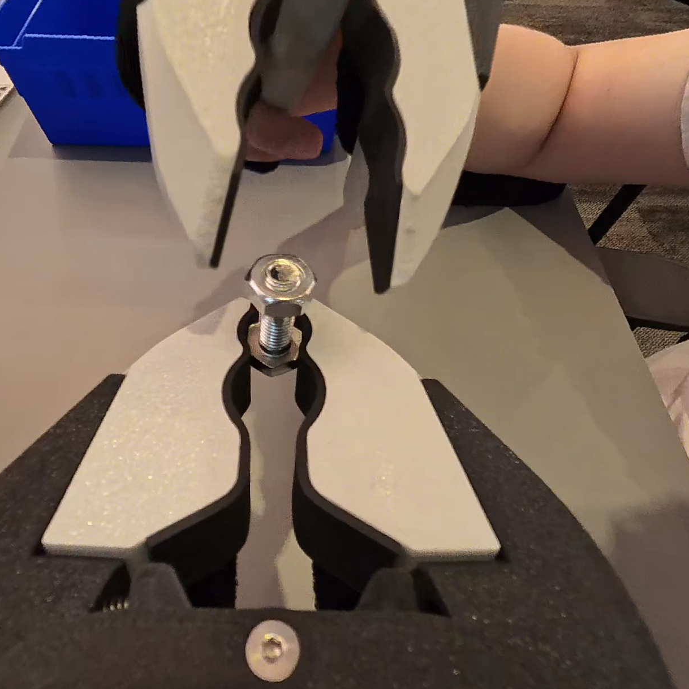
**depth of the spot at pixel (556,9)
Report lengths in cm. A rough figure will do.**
It's roughly 218 centimeters from the lens.

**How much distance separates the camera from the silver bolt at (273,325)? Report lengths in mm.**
I'd say 102 millimeters.

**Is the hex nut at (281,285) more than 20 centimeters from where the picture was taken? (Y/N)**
N

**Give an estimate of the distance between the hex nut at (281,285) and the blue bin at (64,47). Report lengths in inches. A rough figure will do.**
About 14 inches, straight-line.

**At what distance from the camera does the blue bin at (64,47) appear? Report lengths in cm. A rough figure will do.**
Its depth is about 31 centimeters.

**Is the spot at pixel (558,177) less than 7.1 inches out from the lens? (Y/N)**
N

